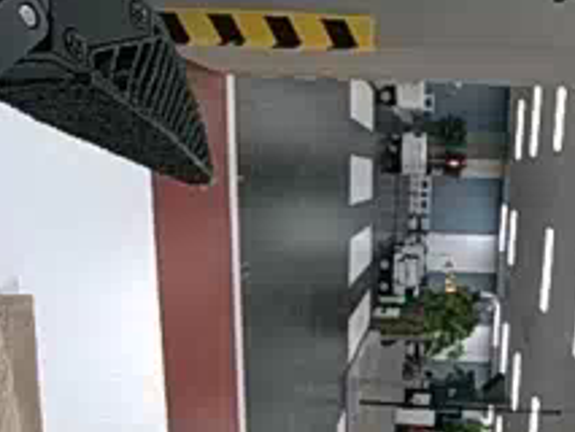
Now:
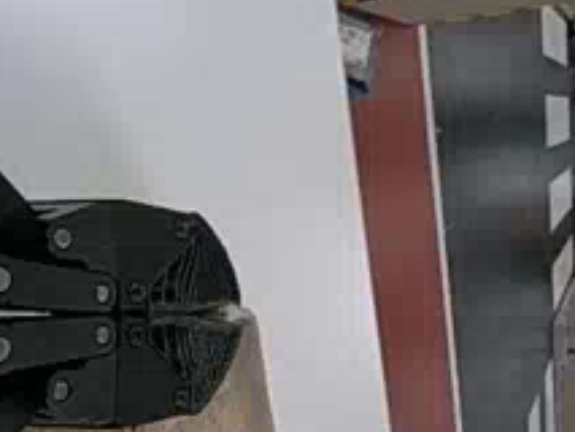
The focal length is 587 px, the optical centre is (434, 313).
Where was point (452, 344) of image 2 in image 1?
[241, 393]
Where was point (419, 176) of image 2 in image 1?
[217, 221]
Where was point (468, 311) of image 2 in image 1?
[261, 360]
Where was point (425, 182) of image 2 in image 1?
[223, 227]
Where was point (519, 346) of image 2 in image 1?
[312, 397]
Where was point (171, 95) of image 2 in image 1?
out of view
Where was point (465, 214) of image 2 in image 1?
[263, 263]
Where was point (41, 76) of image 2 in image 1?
out of view
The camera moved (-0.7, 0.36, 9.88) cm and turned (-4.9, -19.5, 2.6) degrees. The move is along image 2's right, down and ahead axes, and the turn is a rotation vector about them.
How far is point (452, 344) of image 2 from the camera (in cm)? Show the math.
In image 1: (241, 393)
Lens distortion: small
With the camera's turn undone = (241, 393) rotated by (4.9, 19.5, -2.6) degrees = (450, 343)
Parallax in x = 450 − 452 = -2 px, too small to triangulate
Estimated depth ≈ 338.3 cm
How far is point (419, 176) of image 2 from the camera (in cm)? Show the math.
In image 1: (217, 221)
Lens distortion: small
With the camera's turn undone = (217, 221) rotated by (4.9, 19.5, -2.6) degrees = (419, 181)
Parallax in y = 181 − 176 = 5 px, too small to triangulate
Estimated depth ≈ 292.4 cm
